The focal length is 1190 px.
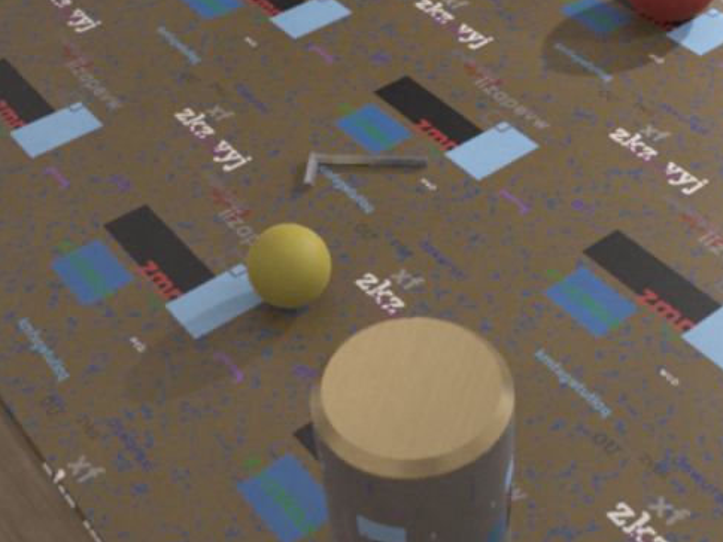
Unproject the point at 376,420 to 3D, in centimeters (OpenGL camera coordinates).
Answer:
(0.5, -4.7, -37.3)

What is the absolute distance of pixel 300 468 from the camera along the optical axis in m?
0.511

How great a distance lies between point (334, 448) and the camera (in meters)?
0.370

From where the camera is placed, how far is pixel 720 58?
696mm

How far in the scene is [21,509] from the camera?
1283 mm

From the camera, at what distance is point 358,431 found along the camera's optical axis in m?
0.370

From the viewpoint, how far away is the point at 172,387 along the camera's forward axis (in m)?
0.548

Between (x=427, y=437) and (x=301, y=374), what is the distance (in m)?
0.187

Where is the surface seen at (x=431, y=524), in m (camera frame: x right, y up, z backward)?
(0.022, -0.081, -0.380)

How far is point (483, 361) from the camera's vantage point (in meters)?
0.386

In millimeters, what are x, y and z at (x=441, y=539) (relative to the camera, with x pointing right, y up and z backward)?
(26, -88, -387)

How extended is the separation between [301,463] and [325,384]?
137mm

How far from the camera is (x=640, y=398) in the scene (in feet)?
1.716

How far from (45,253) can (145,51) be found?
0.580 ft

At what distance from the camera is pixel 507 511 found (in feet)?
1.351
